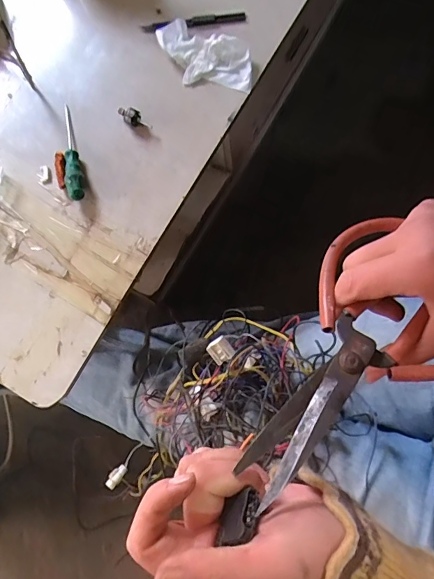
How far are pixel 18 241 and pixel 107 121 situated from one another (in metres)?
0.182

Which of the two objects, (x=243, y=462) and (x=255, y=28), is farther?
(x=255, y=28)

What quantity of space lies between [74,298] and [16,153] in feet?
0.666

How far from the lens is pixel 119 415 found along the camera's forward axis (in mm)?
581

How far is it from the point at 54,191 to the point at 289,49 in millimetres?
548

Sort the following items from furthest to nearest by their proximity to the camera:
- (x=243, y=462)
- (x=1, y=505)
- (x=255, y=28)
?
1. (x=1, y=505)
2. (x=255, y=28)
3. (x=243, y=462)

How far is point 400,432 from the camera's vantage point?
1.550 ft

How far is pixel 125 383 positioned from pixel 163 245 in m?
0.303

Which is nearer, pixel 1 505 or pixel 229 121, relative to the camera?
pixel 229 121

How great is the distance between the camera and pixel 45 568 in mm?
818

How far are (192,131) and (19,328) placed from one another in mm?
308

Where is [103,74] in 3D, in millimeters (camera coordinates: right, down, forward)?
(-144, -273, 541)

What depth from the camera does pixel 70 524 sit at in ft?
2.720

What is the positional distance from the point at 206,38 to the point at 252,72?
0.071 m

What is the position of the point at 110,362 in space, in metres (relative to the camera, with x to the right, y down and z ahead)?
(-0.154, 0.106, 0.618)

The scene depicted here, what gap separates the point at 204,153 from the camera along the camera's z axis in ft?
1.680

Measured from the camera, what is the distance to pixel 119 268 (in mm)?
484

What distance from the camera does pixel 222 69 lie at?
0.525 meters

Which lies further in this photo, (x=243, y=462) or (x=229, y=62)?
(x=229, y=62)

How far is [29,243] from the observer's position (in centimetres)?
49.8

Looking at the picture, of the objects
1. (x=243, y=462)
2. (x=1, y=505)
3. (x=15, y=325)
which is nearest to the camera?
(x=243, y=462)

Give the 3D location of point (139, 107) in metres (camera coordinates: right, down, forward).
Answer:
(-0.094, -0.222, 0.522)

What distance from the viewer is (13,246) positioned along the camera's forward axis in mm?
499
